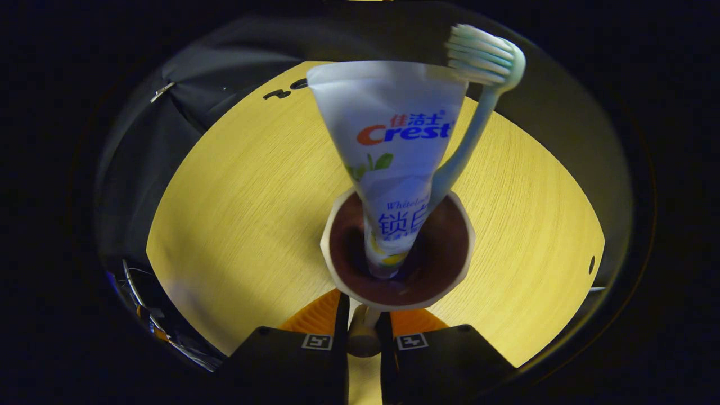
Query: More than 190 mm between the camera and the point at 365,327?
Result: no
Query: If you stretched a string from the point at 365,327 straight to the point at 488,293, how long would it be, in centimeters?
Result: 16.1 cm
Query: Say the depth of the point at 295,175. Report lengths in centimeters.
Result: 22.0 cm
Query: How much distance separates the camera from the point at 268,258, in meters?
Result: 0.187 m
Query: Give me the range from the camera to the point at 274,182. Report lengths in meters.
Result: 0.220 m
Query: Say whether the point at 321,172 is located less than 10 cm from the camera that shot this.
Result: no
